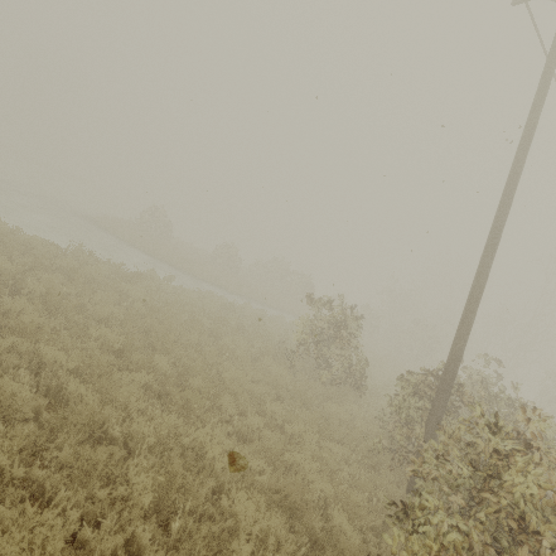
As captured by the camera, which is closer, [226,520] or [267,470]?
[226,520]

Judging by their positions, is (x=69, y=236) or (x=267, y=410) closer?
(x=267, y=410)

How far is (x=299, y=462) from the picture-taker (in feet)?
21.5

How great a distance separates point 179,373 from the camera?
8.38 metres

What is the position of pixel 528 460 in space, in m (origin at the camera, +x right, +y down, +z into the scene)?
(2.77, 2.03, 4.36)

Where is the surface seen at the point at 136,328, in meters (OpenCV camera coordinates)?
(-3.48, 1.26, 10.01)

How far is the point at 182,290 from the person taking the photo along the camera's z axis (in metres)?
16.4

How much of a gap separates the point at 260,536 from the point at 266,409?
4.09m

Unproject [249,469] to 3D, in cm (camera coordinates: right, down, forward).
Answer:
(-43, 290, 604)

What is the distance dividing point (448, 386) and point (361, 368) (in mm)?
4460

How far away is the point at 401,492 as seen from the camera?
757 cm

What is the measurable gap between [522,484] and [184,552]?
11.4ft

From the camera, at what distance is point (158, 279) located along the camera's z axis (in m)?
16.7

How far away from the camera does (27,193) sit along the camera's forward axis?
26214 millimetres

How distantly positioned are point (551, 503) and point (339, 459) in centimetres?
401

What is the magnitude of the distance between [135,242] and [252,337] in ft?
50.1

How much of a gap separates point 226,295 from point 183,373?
592 inches

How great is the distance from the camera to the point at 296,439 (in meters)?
7.47

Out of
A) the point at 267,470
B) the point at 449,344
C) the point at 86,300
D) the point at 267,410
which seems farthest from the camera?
the point at 449,344

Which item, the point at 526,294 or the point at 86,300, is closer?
the point at 86,300

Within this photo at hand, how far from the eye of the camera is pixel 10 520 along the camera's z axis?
347cm

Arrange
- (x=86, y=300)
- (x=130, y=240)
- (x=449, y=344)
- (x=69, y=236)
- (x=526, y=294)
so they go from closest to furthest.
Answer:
(x=86, y=300) < (x=69, y=236) < (x=130, y=240) < (x=449, y=344) < (x=526, y=294)

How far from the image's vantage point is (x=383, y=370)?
20553mm
